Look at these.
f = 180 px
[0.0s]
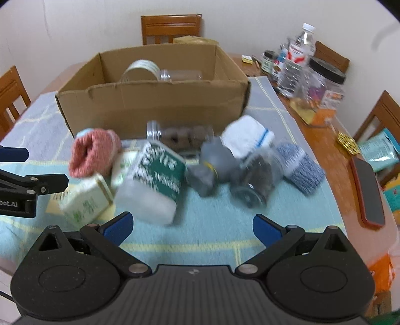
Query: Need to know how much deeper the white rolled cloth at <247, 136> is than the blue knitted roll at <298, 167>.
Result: Something like 1.6 inches.
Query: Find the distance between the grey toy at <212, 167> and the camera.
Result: I'd say 8.6 inches.
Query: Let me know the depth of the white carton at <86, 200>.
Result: Roughly 7.1 inches from the viewpoint.
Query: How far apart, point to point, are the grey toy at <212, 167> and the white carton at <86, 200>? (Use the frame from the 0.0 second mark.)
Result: It's about 6.0 inches.
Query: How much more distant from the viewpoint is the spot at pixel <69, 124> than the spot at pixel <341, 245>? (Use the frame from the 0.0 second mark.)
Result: About 7.3 inches.
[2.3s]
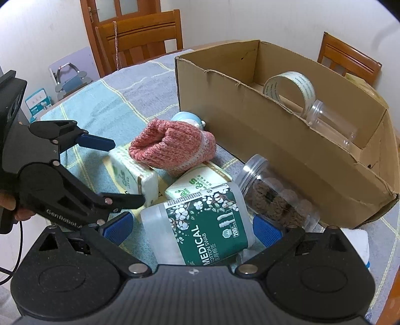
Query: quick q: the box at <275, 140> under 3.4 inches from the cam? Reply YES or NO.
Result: NO
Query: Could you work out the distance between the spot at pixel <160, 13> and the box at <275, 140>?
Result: Straight line: 32.9 inches.
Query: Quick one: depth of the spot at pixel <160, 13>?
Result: Its depth is about 23.5 inches.
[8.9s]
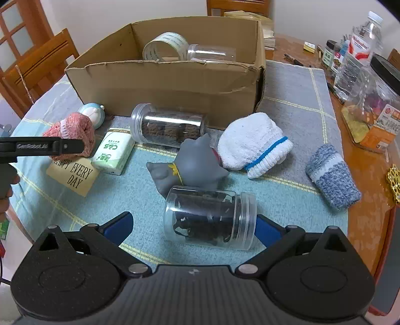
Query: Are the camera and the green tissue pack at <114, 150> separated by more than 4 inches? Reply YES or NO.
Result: YES
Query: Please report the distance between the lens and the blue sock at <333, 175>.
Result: I'd say 6.1 inches.
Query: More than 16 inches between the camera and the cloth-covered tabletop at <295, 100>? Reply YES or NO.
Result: NO
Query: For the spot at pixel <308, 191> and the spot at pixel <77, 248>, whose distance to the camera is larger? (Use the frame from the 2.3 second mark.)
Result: the spot at pixel <308, 191>
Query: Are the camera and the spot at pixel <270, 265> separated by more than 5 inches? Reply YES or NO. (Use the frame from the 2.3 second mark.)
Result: NO
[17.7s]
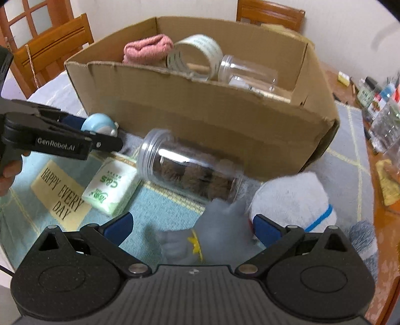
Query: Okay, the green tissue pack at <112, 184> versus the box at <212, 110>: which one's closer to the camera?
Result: Pretty sure it's the box.
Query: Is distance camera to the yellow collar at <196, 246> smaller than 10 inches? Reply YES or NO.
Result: YES
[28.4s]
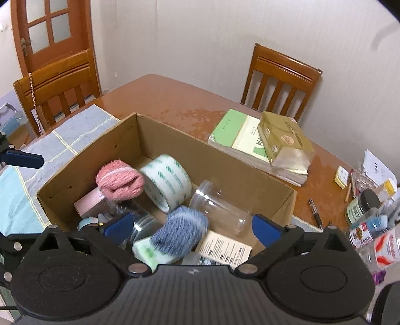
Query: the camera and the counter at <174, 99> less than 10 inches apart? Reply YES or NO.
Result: NO
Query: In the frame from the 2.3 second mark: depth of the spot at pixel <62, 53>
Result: The spot at pixel <62, 53> sits about 42.3 inches away.
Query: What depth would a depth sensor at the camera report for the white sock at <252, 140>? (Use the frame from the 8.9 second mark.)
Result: It's 7.3 inches away.
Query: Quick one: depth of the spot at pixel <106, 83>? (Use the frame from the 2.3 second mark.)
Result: I'd estimate 15.3 inches.
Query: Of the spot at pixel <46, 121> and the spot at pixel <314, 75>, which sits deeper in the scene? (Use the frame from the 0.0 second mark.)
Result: The spot at pixel <46, 121> is the more distant one.
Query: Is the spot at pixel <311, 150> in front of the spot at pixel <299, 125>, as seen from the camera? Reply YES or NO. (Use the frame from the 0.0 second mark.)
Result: YES
